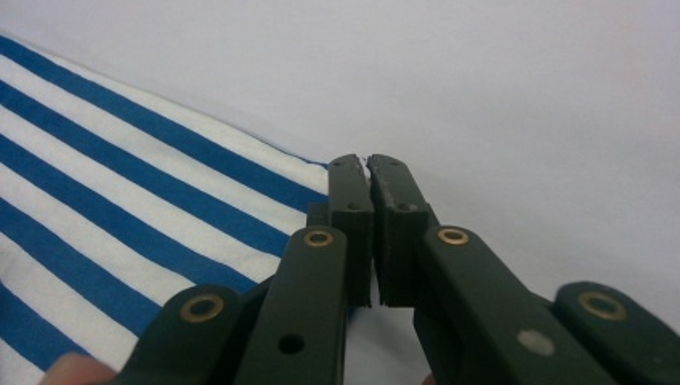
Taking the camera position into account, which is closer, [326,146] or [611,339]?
[611,339]

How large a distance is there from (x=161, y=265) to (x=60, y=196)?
2.00 inches

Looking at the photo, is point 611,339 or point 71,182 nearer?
point 611,339

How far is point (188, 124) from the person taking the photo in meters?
0.129

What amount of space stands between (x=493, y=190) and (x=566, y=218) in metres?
0.023

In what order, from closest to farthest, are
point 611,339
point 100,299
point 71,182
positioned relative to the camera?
point 611,339 < point 100,299 < point 71,182

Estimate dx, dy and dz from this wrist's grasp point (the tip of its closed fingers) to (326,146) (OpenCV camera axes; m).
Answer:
(-0.014, -0.023, 0.015)

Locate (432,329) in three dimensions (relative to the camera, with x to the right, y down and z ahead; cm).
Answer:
(1.9, 2.8, 7.2)

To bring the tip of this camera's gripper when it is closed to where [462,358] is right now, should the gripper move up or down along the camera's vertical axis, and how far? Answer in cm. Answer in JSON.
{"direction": "down", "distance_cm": 2.0}

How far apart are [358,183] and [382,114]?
5.0 centimetres

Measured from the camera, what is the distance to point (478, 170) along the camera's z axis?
11.7cm

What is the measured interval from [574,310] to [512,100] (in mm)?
95

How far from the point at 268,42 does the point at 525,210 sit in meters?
0.125

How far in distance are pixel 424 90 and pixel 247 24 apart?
90 mm

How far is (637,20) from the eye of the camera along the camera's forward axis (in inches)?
5.56

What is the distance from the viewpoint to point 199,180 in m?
0.114

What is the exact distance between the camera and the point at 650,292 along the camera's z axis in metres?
0.094

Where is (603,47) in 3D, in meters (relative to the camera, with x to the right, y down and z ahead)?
(0.104, -0.057, 0.136)

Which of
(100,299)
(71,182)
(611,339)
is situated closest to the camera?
(611,339)

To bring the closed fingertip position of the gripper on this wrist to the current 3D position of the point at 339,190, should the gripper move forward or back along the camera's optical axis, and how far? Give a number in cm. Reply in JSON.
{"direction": "back", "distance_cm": 2.5}

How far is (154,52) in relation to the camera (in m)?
0.162

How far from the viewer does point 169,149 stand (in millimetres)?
124

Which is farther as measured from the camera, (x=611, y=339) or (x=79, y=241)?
(x=79, y=241)

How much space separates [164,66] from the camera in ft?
0.514

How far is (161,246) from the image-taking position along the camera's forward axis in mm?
102

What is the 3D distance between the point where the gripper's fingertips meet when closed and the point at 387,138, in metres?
0.030

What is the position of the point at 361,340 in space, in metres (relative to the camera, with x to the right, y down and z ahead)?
(0.006, 0.041, 0.096)
